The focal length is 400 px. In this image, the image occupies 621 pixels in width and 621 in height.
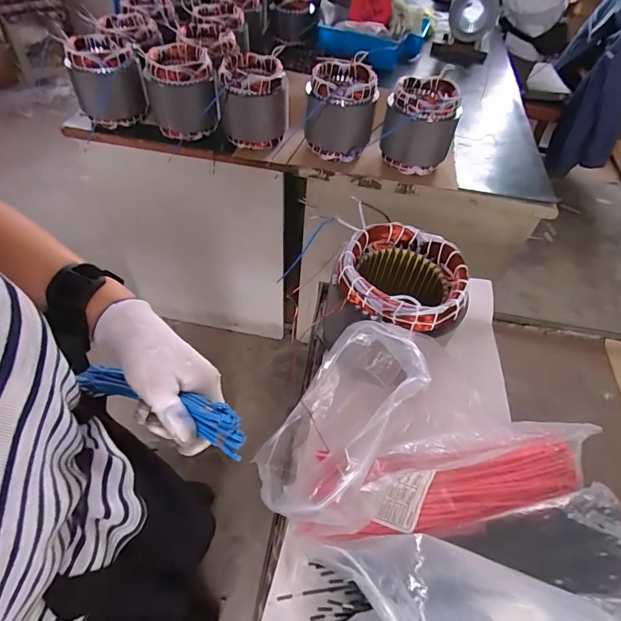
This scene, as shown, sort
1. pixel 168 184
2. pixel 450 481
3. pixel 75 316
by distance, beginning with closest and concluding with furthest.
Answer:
pixel 75 316 → pixel 450 481 → pixel 168 184

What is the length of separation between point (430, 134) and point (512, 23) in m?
1.668

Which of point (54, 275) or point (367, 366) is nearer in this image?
point (54, 275)

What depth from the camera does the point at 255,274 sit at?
131.4 cm

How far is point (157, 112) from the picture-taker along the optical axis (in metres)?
0.930

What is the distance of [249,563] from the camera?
3.494ft

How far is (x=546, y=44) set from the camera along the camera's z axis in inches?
85.14

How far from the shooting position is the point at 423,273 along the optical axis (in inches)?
19.76

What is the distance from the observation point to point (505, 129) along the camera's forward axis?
1.182 m

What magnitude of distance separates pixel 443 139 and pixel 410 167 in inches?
3.57

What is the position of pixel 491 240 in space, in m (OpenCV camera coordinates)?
(0.506, -0.197, 1.125)

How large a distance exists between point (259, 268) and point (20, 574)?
43.75 inches

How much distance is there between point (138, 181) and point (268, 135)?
425mm

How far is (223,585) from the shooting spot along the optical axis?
41.39 inches

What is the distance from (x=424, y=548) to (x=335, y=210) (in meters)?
0.860

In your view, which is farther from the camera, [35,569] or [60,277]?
[60,277]

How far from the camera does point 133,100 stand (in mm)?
986

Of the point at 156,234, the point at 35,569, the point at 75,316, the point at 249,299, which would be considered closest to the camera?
the point at 35,569

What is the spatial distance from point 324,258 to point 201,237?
0.399 metres

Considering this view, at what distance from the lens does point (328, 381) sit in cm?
43.5

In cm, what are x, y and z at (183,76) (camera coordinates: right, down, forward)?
(-27.2, -50.0, 85.4)

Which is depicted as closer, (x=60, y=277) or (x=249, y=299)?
(x=60, y=277)

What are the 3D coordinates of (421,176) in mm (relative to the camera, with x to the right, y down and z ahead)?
(262, -316, 944)
